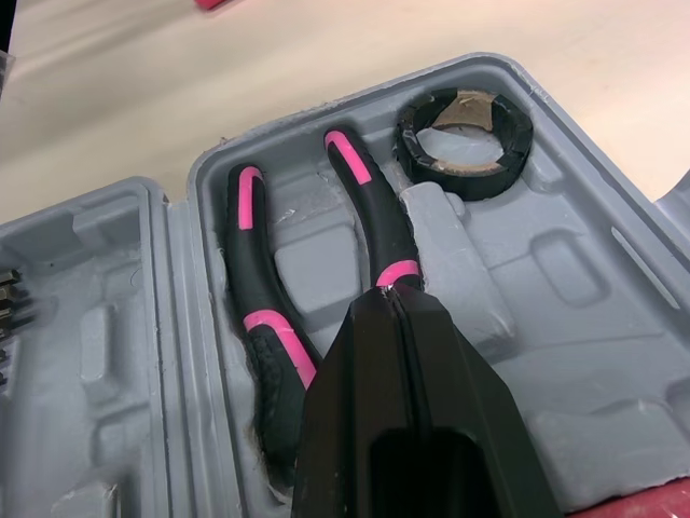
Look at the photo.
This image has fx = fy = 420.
Is the pliers seen at (260, 325) in excess of 200 mm from the lens?
A. No
B. Yes
=> A
Which one is less deep in the scene, pixel (274, 314) or pixel (195, 124)?
A. pixel (195, 124)
B. pixel (274, 314)
=> B
I'd like the distance from the camera to pixel (582, 287).
A. 162 mm
B. 238 mm
C. 111 mm
=> C
